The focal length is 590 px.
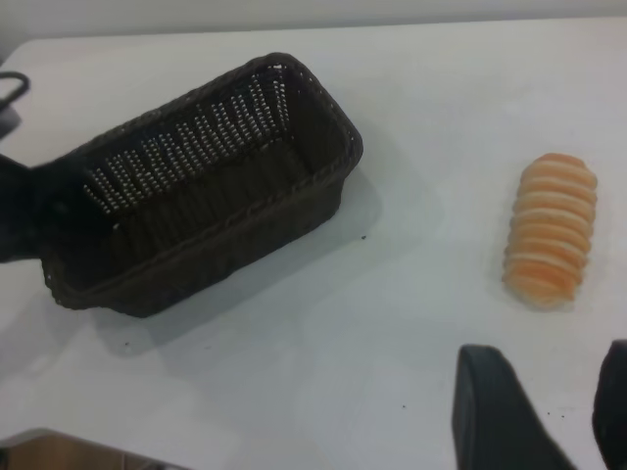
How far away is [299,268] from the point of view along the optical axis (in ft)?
1.884

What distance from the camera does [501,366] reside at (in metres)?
0.113

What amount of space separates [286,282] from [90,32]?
0.569m

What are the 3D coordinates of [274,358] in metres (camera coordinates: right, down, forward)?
(-0.030, 0.105, 0.524)

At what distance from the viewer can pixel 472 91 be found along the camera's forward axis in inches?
25.69

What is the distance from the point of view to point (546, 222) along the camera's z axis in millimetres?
483

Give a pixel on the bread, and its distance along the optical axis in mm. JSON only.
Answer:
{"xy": [551, 230], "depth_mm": 477}

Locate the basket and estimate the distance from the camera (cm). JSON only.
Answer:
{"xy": [333, 117], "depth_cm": 51.6}

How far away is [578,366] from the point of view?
1.493 feet

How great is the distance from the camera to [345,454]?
0.460m

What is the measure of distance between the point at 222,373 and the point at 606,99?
0.458 m

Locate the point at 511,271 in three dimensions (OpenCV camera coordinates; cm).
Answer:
(16.3, 2.6, 48.1)

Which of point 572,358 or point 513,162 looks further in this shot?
point 513,162

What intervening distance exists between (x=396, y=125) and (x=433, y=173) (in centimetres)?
8.4

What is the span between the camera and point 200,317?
0.570 m

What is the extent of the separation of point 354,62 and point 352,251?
282 mm

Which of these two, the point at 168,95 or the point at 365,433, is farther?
the point at 168,95

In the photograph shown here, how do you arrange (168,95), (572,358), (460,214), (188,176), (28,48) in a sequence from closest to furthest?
(572,358)
(460,214)
(188,176)
(168,95)
(28,48)

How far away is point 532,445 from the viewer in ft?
0.289
